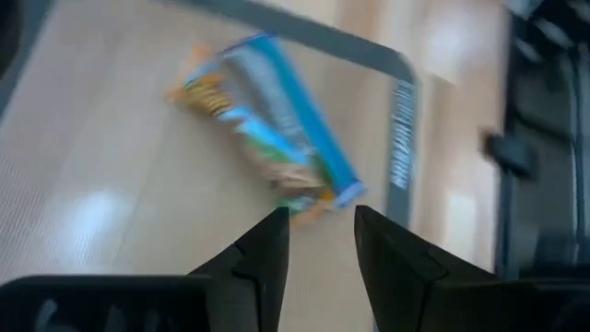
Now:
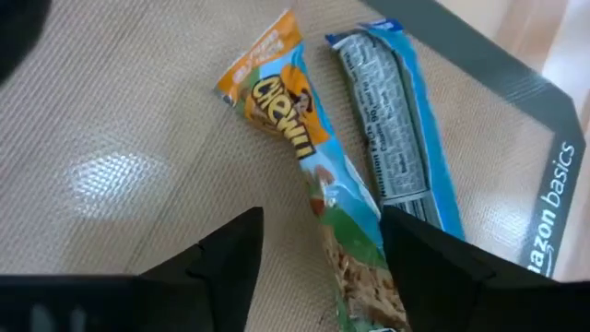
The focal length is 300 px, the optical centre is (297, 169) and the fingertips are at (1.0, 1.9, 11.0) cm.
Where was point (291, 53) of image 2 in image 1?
[204, 65]
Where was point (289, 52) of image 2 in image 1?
[203, 64]
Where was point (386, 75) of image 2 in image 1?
[264, 64]
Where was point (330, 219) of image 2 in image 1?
[250, 141]
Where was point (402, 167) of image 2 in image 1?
[286, 114]
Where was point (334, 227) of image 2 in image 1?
[254, 146]
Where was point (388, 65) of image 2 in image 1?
[265, 59]
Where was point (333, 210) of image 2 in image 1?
[249, 135]
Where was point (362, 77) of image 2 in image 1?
[250, 69]
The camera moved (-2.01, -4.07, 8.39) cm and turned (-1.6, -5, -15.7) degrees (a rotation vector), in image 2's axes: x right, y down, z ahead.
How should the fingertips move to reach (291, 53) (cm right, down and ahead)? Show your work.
In image 1: (204, 65)
Lens distortion: small
With the camera's turn undone = (204, 65) rotated by (1.6, 5, 15.7) degrees = (263, 40)
Disparity in x = 263 - 291 = -28 px
Pixels from centre = 263 - 297 = -34 px
Depth = (focal length * move right - pixels from centre * move ahead) / disparity = (300 * (-2.01) - (-34) * 8.39) / (-28) = (-603 - (-285.26)) / (-28) = -317.74 / (-28) = 11.3 cm
Right of the camera = (x - centre x) * depth / focal length = (291 - 297) * 11.3 / 300 = -0.2 cm
Down from the camera = (y - centre y) * depth / focal length = (53 - 169) * 11.3 / 300 = -4.4 cm
From the fingertips = (right, down, depth) - fingertips = (-0.2, -4.4, 11.3) - (1.0, 1.9, 11.0) = (-1.2, -6.3, 0.3) cm
Would closing now pinch that exact spot? no
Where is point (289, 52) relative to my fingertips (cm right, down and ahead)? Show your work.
In image 1: (203, 64)
Lens distortion: small
With the camera's turn undone = (203, 64) rotated by (1.6, 5, 15.7) degrees = (262, 39)
Disparity in x = 262 - 289 = -27 px
Pixels from centre = 262 - 297 = -35 px
Depth = (focal length * move right - pixels from centre * move ahead) / disparity = (300 * (-2.01) - (-35) * 8.39) / (-27) = (-603 - (-293.65)) / (-27) = -309.35 / (-27) = 11.5 cm
Right of the camera = (x - centre x) * depth / focal length = (289 - 297) * 11.5 / 300 = -0.3 cm
Down from the camera = (y - centre y) * depth / focal length = (52 - 169) * 11.5 / 300 = -4.5 cm
From the fingertips = (right, down, depth) - fingertips = (-0.3, -4.5, 11.5) - (1.0, 1.9, 11.0) = (-1.3, -6.4, 0.5) cm
Would closing now pinch that exact spot? no
